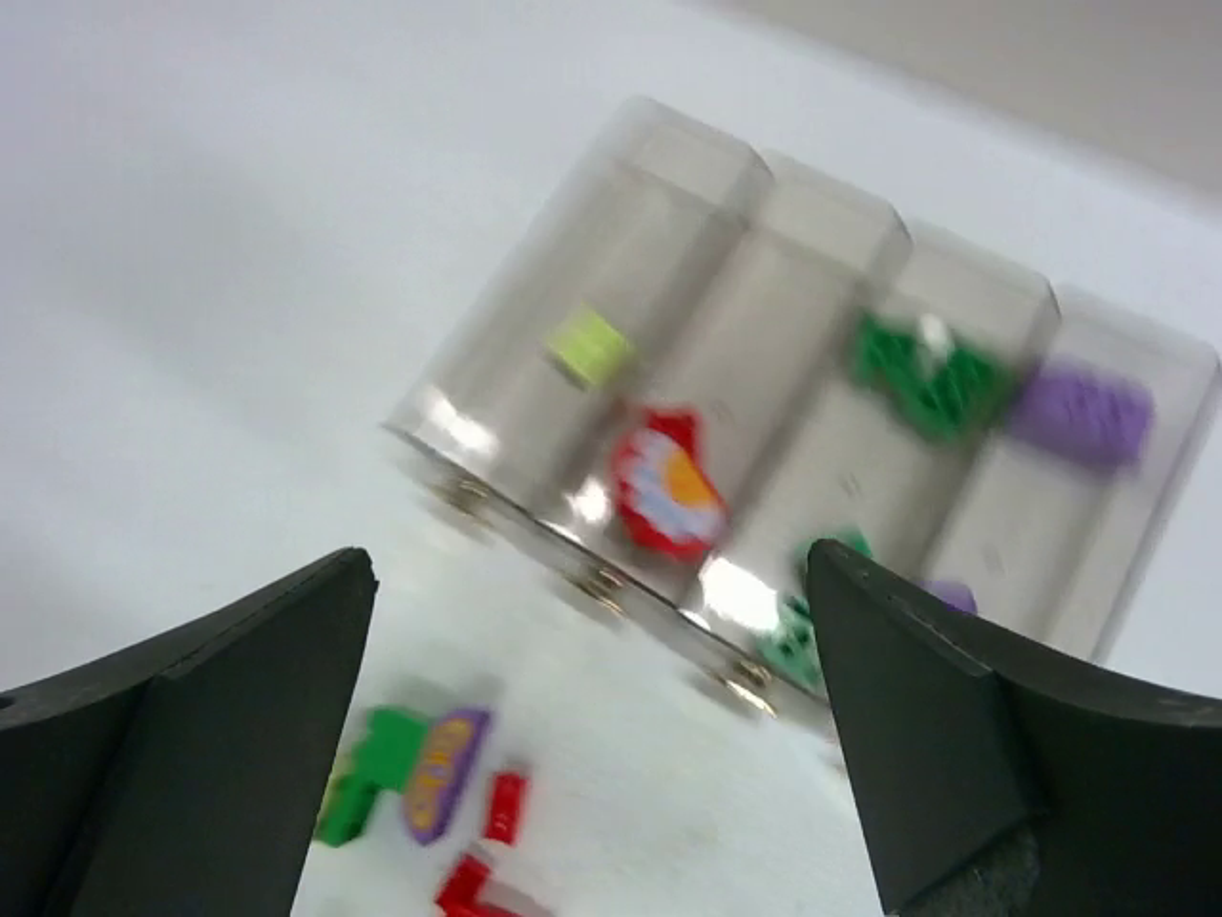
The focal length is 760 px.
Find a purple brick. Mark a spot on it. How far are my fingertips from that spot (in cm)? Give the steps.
Where the fingertips would meet: pixel (588, 561), depth ~ 14.9 cm
Purple brick: pixel (1093, 419), depth ~ 35.4 cm
Forward = object depth - fingertip depth = 35.4 - 14.9 = 20.5 cm
Right of the fingertips ~ 23.2 cm
Down from the fingertips ~ -4.0 cm
Distance = sqrt(forward**2 + right**2 + down**2) = sqrt(20.5**2 + 23.2**2 + (-4.0)**2) = 31.2 cm
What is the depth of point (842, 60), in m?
0.478
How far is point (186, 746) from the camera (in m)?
0.085
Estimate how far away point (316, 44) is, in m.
0.520
